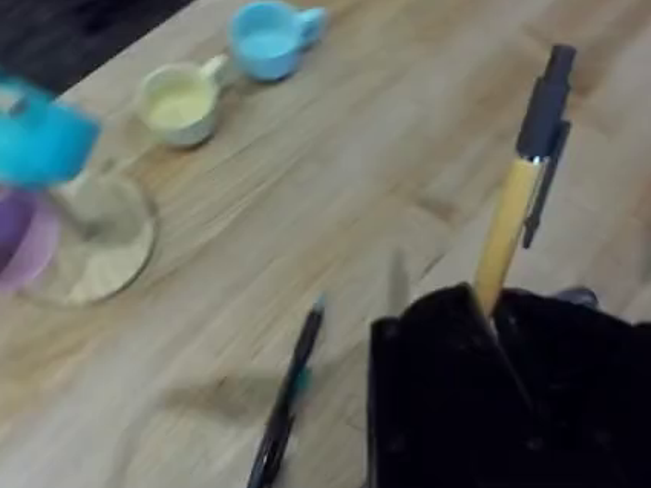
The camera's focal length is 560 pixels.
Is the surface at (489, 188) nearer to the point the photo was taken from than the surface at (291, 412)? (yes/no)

no

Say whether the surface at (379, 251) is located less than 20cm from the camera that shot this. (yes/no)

no

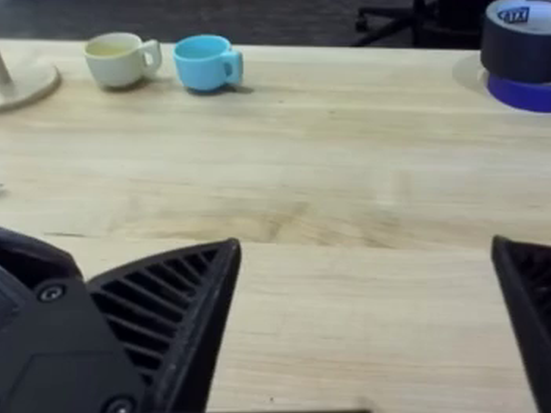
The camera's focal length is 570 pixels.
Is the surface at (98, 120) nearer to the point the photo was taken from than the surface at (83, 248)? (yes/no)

no

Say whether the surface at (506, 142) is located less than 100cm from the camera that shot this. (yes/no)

yes

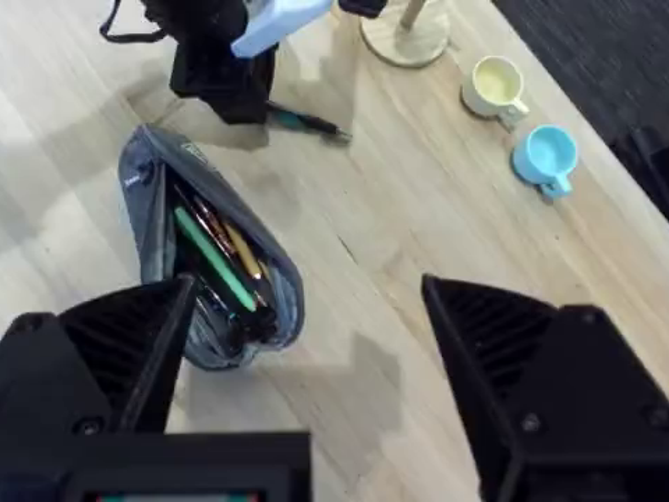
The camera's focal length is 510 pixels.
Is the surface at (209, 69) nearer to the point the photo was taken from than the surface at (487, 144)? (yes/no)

yes

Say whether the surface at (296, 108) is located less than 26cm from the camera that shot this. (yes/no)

no

